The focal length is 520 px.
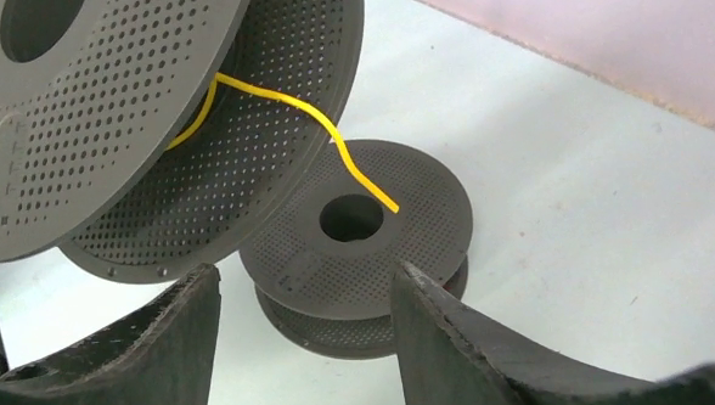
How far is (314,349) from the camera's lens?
1.430ft

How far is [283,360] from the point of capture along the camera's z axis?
0.432 metres

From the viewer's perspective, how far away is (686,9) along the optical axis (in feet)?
1.880

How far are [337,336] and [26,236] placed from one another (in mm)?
301

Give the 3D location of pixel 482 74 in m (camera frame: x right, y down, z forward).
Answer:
(0.157, -0.163, 0.691)

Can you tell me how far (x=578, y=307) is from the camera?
44.6 centimetres

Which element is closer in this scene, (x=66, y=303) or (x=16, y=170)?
(x=16, y=170)

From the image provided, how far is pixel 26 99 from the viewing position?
17.1cm

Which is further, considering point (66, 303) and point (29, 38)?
point (66, 303)

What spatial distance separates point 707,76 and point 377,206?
401 mm

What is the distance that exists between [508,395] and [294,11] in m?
0.174

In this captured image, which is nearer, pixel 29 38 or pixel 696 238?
pixel 29 38

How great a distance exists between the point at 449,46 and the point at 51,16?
61.3 centimetres

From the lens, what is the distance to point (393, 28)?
0.796m

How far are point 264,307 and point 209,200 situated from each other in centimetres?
28.4

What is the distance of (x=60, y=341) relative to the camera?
461mm

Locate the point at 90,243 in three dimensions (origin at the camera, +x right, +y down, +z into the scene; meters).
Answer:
(-0.120, 0.019, 0.223)

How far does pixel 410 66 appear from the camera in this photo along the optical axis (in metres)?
0.720

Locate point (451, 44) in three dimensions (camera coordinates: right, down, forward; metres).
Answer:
(0.129, -0.220, 0.749)

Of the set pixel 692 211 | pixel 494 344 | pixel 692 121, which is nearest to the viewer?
pixel 494 344

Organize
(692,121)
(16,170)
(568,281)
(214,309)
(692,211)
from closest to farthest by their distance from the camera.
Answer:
(214,309) < (16,170) < (568,281) < (692,211) < (692,121)

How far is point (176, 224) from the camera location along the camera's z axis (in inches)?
8.04

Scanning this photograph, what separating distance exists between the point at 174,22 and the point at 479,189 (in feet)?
1.448
